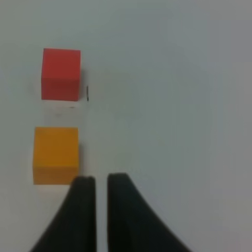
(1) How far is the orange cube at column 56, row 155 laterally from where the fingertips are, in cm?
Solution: About 2 cm to the left, I think.
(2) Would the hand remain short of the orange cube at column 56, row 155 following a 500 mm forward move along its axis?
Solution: no
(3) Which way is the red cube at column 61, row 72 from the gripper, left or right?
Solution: Left for the red cube at column 61, row 72.
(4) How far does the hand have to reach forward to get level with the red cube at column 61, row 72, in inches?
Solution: It's 11 in.
